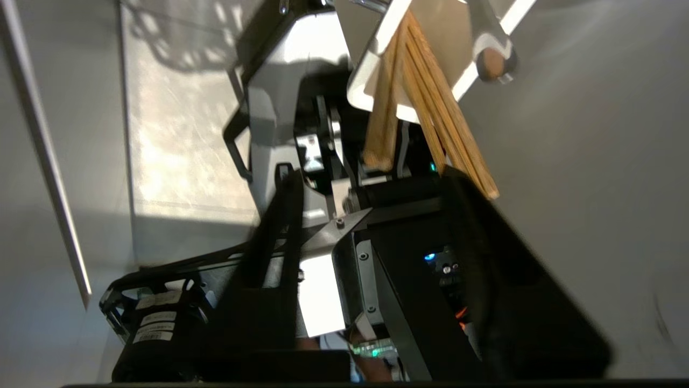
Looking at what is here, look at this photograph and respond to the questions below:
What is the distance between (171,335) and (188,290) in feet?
0.172

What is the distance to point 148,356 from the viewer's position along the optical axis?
1.153ft

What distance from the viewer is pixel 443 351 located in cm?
30.2

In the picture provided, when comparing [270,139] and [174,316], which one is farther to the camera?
[270,139]

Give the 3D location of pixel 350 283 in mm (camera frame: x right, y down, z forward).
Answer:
(7, 101, 420)

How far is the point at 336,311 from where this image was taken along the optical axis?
1.437ft

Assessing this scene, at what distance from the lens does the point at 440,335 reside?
1.025 feet

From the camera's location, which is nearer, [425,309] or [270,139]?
[425,309]

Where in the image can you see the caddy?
[377, 64]

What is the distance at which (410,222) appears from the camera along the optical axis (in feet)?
1.340

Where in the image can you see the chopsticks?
[424,102]

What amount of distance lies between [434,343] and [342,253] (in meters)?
0.140

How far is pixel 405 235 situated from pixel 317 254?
0.100 metres

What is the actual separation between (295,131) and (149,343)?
393 millimetres

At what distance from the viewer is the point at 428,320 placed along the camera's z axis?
1.069 feet

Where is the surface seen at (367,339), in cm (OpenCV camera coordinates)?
(3.1, 19.0, 47.2)

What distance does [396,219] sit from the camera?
41.2 cm

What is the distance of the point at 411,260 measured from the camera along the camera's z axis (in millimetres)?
375
